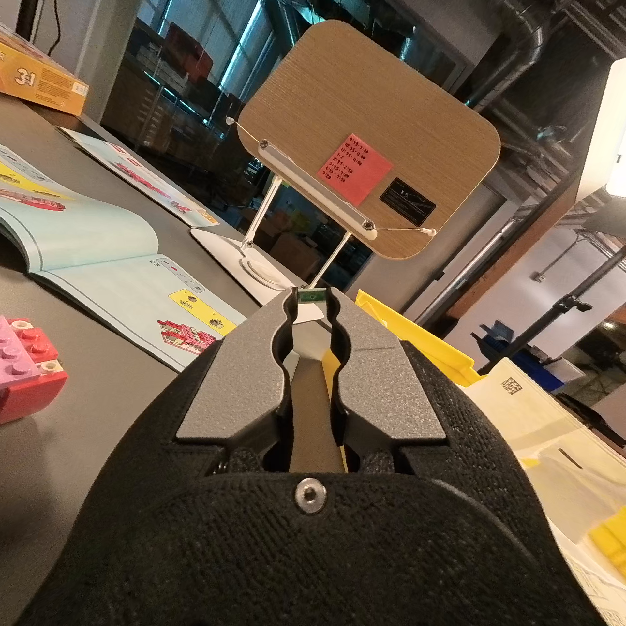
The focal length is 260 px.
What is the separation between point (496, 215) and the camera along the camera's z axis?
3547 millimetres

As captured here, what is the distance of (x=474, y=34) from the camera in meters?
2.048

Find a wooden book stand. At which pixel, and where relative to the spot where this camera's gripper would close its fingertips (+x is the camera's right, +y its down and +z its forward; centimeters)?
[371, 142], offset (8.5, -23.1, 22.3)

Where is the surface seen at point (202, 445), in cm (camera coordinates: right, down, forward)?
(-2.7, 3.2, 6.3)

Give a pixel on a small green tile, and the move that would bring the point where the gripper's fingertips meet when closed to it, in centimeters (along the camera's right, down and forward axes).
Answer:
[311, 293], offset (0.0, 0.4, -1.6)

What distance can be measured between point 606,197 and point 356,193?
3.499 meters

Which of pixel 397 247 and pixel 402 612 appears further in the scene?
pixel 397 247

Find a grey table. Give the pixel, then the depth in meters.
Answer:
(100, 389), 0.143 meters

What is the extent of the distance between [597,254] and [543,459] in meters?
5.886

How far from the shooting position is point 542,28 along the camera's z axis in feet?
6.043

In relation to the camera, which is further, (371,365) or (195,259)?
(195,259)

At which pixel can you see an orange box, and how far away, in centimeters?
(42, 85), 41.1 centimeters

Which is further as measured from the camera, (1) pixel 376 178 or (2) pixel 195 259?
(1) pixel 376 178

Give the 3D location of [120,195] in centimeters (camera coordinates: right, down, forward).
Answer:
(-25.8, -15.7, 35.1)

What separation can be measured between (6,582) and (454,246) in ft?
14.590

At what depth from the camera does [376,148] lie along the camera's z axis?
1.232 feet

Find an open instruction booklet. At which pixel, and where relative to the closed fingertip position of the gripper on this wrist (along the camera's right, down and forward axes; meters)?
[100,272], offset (-0.169, -0.019, 0.056)

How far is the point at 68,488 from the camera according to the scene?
10.6 centimetres

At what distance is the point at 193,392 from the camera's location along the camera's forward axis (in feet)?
0.248

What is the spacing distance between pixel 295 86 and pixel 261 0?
19.359 ft

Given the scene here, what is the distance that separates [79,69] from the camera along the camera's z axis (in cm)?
236.8

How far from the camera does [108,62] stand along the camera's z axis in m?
2.537
